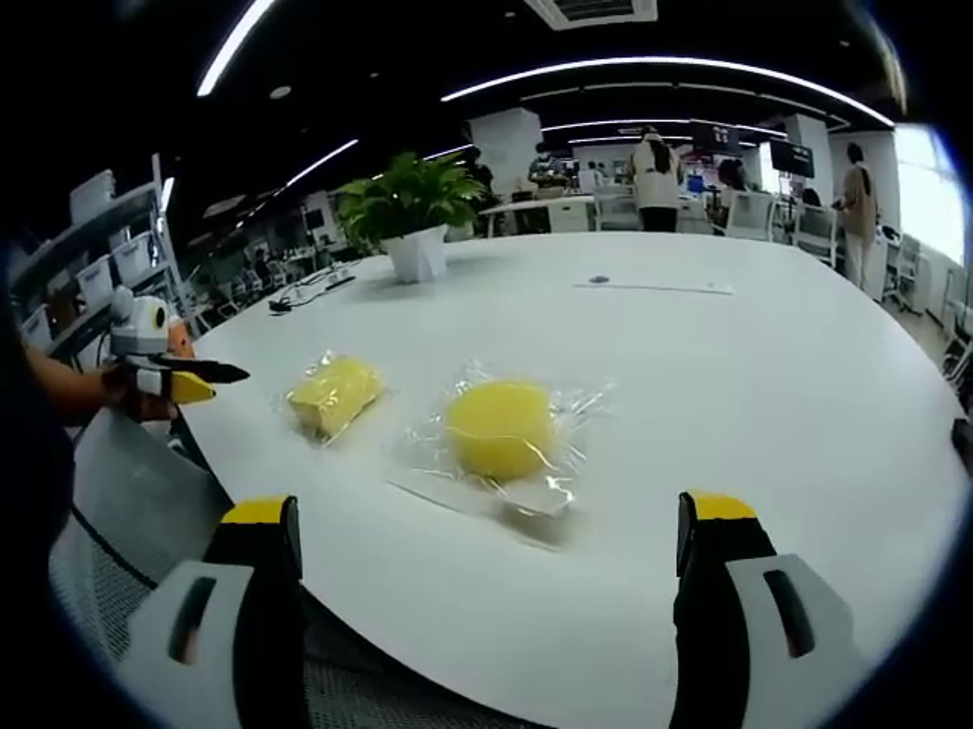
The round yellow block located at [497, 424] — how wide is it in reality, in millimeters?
76mm

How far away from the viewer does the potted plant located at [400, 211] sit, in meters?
0.674m

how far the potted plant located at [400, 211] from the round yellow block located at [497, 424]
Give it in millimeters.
635mm

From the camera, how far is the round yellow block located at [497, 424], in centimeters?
22.0cm

